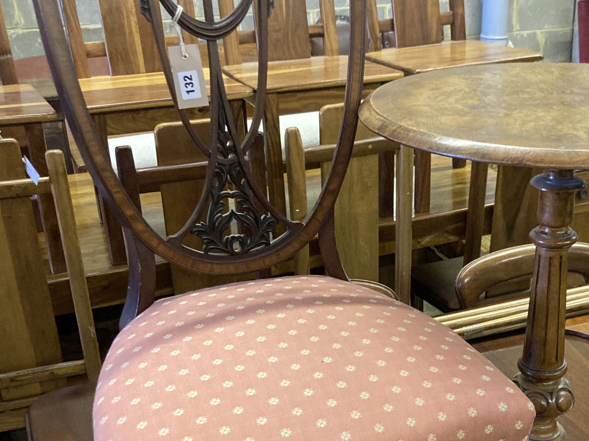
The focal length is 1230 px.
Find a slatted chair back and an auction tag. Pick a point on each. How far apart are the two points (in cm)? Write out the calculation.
Slatted chair back: pixel (226, 155), depth: about 161.9 cm
Auction tag: pixel (188, 76), depth: about 161.4 cm
Offset across the image: about 11.4 cm
Depth offset = 161.9 - 161.4 = 0.5 cm
Total distance = sqrt(offset across the image^2 + depth offset^2) = sqrt(11.4^2 + 0.5^2) = 11.4 cm
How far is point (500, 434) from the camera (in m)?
1.38
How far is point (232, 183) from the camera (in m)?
1.64
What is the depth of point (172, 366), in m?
1.38
